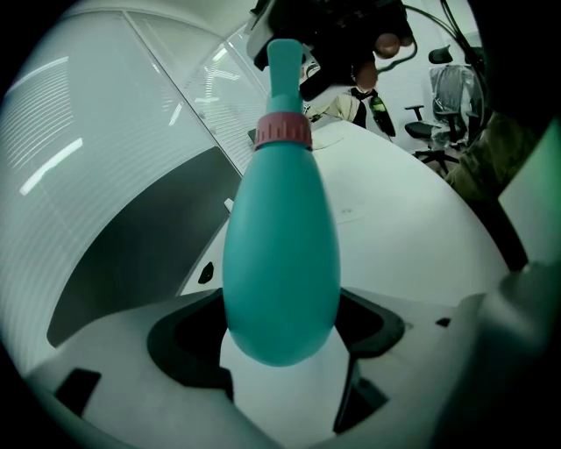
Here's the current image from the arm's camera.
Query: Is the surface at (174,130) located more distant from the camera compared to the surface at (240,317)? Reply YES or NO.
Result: YES.
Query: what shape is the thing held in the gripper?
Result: it's rounded like a teardrop, with a narrow neck at the top.
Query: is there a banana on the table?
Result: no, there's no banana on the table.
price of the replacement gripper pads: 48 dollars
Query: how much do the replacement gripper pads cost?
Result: they cost 48 dollars.
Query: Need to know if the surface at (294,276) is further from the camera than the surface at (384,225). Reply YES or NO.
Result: NO.
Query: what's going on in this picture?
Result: a gripper is holding a teal bottle with a dark pink collar over a white table in what looks like an office.
